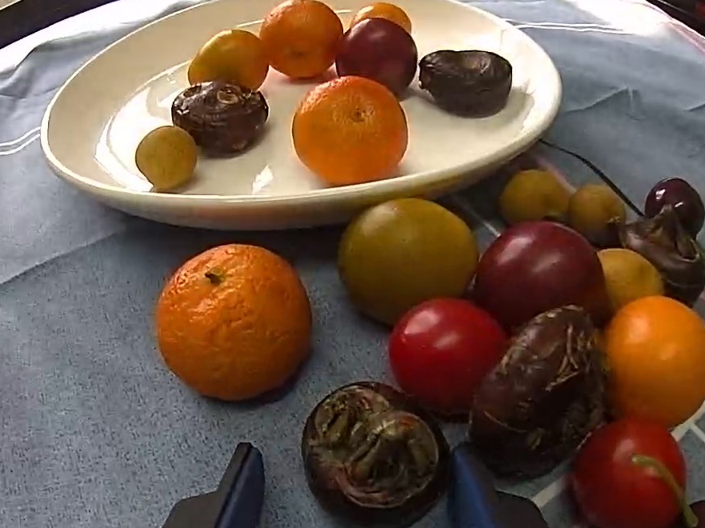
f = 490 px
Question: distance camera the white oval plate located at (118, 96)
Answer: 23.1 cm.

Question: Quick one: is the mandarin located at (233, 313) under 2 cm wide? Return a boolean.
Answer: False

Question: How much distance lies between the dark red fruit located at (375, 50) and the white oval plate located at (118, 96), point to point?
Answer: 14.5 cm.

